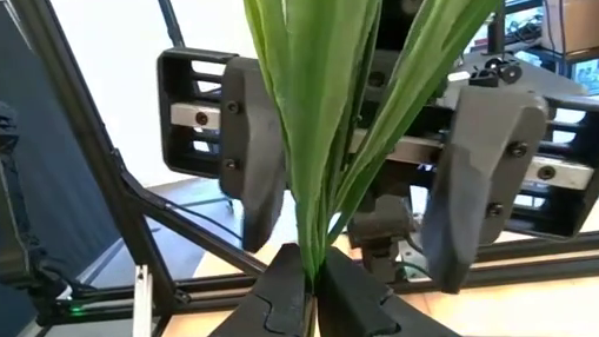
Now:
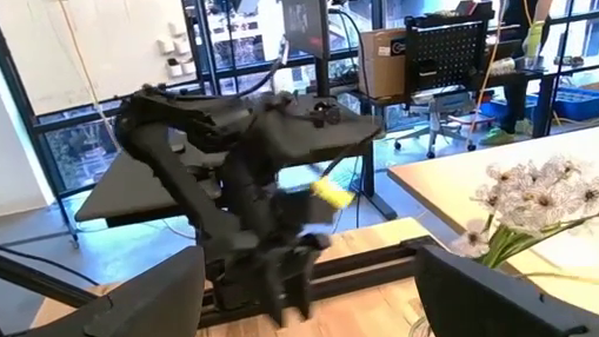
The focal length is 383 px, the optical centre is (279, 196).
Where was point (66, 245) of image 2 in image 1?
[223, 209]
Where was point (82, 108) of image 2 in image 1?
hidden
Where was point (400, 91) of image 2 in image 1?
out of view
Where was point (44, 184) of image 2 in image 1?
hidden
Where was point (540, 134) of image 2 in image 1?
out of view
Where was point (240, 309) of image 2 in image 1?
[391, 285]
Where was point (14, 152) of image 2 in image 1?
hidden
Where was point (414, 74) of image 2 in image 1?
out of view
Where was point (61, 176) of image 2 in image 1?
hidden
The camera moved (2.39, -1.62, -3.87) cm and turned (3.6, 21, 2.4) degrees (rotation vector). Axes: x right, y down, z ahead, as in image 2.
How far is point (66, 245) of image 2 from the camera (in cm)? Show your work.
Same point in image 1: (223, 209)
Lens distortion: small
With the camera's turn undone = (223, 209) rotated by (-3.6, -21, -2.4) degrees = (65, 243)
Parallax in y = 243 - 245 = -2 px, too small to triangulate
Estimated depth ≈ 264.1 cm
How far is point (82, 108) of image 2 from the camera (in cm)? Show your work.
Same point in image 1: hidden, so can't triangulate
Estimated depth ≈ 277.8 cm
